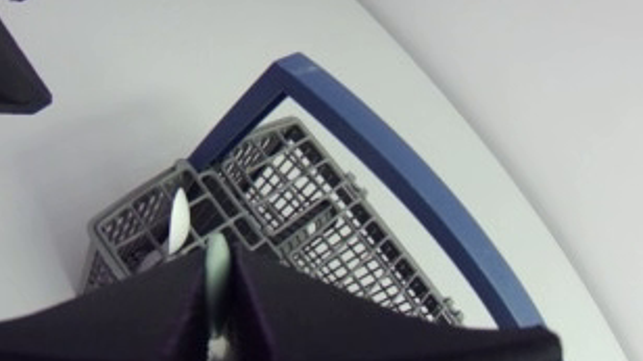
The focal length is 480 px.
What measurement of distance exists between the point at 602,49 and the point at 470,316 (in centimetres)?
34.9

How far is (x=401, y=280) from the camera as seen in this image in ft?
0.894

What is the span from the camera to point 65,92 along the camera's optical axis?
34.5 centimetres

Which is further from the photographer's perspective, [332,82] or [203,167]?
[203,167]

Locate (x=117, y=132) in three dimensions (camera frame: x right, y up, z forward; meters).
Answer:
(-0.163, 0.038, 0.356)

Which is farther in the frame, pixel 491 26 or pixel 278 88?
pixel 491 26

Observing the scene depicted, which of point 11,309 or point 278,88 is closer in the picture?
point 278,88

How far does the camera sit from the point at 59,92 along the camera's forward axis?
342mm

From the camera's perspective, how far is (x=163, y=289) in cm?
7.6

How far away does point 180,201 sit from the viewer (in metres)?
0.187

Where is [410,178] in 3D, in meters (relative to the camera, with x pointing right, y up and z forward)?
(0.031, 0.000, 0.165)

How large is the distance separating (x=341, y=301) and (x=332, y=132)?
10.7cm

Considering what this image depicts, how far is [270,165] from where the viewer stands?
0.867 ft

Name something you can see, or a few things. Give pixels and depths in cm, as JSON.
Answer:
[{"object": "pale utensil", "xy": [184, 226], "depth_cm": 19.4}]

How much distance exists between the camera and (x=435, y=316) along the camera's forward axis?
28.0 centimetres

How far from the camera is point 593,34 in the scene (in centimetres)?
49.5

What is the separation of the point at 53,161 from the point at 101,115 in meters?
0.061

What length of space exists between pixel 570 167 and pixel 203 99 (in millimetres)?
485
